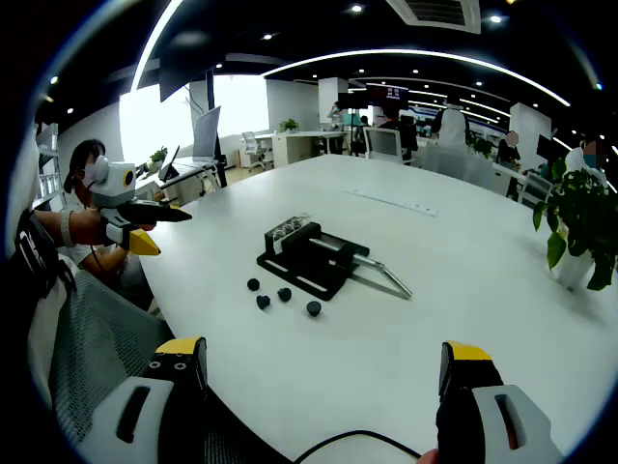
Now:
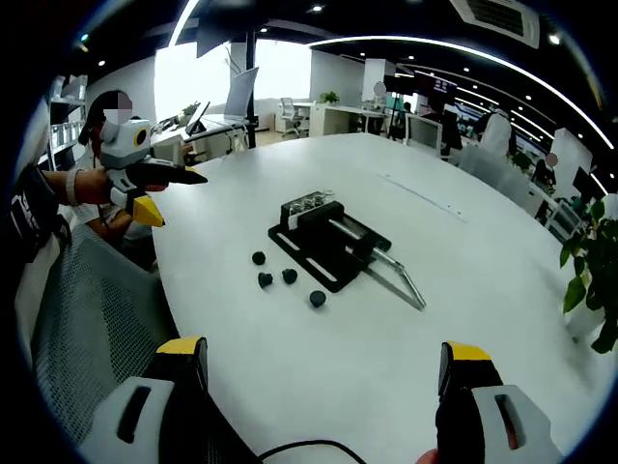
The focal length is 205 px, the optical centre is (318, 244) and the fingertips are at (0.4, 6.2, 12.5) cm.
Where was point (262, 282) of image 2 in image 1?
[260, 304]
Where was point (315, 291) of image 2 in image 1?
[310, 302]
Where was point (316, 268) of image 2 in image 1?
[306, 283]
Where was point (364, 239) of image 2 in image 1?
[344, 249]
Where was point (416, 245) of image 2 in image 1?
[393, 247]
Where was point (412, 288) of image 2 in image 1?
[396, 282]
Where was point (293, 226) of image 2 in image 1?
[278, 251]
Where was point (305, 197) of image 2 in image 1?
[285, 223]
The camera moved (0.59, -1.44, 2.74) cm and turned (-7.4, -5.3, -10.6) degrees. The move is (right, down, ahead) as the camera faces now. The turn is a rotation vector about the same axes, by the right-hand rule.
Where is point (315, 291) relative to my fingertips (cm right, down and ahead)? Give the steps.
Same point in image 1: (310, 302)
Lens distortion: small
With the camera's turn undone = (310, 302) rotated by (7.4, 5.3, 10.6) degrees = (321, 274)
Disparity in y = 274 − 291 = -17 px
Pixels from centre = 274 − 244 = 30 px
Depth = (focal length × move down − pixels from centre × move ahead) ÷ disparity = (205 × (-1.44) − 30 × 2.74) ÷ (-17) = (-295.2 − 82.2) ÷ (-17) = -377.4 ÷ (-17) = 22.2 cm
Right of the camera = (x − centre x) × depth ÷ focal length = (315 − 318) × 22.2 ÷ 205 = -0.3 cm
Down from the camera = (y − centre y) × depth ÷ focal length = (291 − 244) × 22.2 ÷ 205 = 5.1 cm
Offset = (right, down, depth) − fingertips = (-0.3, 5.1, 22.2) − (0.4, 6.2, 12.5) = (-0.7, -1.1, 9.7) cm
Between the fingers? no
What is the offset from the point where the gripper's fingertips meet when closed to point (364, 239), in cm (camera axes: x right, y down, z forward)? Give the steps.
Same point in image 1: (344, 249)
Lens distortion: small
With the camera's turn undone = (344, 249) rotated by (7.4, 5.3, 10.6) degrees = (365, 229)
Disparity in y = 229 − 239 = -10 px
Pixels from centre = 229 − 244 = -15 px
Depth = (focal length × move down − pixels from centre × move ahead) ÷ disparity = (205 × (-1.44) − (-15) × 2.74) ÷ (-10) = (-295.2 − (-41.1)) ÷ (-10) = -254.1 ÷ (-10) = 25.4 cm
Right of the camera = (x − centre x) × depth ÷ focal length = (364 − 318) × 25.4 ÷ 205 = 5.7 cm
Down from the camera = (y − centre y) × depth ÷ focal length = (239 − 244) × 25.4 ÷ 205 = -0.6 cm
Offset = (right, down, depth) − fingertips = (5.7, -0.6, 25.4) − (0.4, 6.2, 12.5) = (5.3, -6.8, 12.9) cm
Between the fingers? no
